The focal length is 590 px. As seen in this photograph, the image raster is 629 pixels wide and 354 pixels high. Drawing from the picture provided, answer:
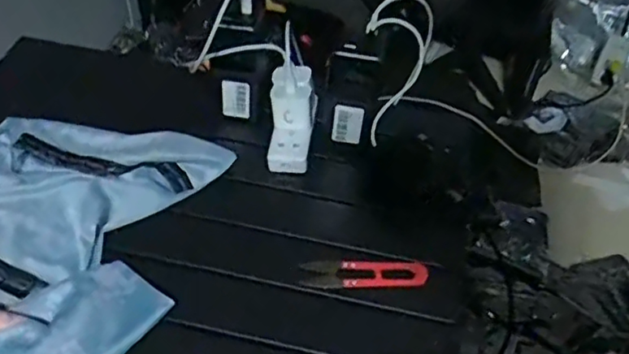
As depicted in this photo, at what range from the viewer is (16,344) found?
466mm

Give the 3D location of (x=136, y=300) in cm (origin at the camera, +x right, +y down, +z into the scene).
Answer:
(-15.4, 10.6, 51.4)

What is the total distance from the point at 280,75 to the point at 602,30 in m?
0.880

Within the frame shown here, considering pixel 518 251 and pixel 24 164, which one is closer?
pixel 24 164

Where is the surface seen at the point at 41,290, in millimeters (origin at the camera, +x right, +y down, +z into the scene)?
(-236, 98, 515)

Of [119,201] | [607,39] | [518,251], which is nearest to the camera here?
[119,201]

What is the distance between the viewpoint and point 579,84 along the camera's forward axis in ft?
4.311

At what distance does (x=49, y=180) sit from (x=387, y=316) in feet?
1.186

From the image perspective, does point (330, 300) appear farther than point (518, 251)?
No

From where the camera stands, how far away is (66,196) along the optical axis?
0.591m

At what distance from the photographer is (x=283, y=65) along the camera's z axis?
635 millimetres

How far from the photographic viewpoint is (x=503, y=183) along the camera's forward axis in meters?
1.172

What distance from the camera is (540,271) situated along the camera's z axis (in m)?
1.012

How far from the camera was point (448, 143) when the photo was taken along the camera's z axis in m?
1.186

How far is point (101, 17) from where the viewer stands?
1264mm

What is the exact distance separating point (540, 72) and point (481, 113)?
0.196m

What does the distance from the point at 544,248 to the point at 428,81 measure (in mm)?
443

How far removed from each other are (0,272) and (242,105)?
0.294 m

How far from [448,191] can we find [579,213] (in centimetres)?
27.9

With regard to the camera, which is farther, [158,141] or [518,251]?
[518,251]

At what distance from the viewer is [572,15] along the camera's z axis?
4.010 feet

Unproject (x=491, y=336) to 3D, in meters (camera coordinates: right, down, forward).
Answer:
(0.253, 0.229, 0.851)

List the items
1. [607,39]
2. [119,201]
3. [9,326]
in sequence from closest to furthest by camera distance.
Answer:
[9,326] → [119,201] → [607,39]
